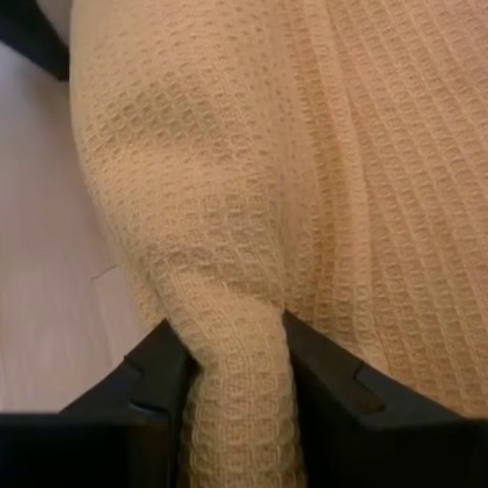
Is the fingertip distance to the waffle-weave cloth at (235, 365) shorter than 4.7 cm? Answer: yes
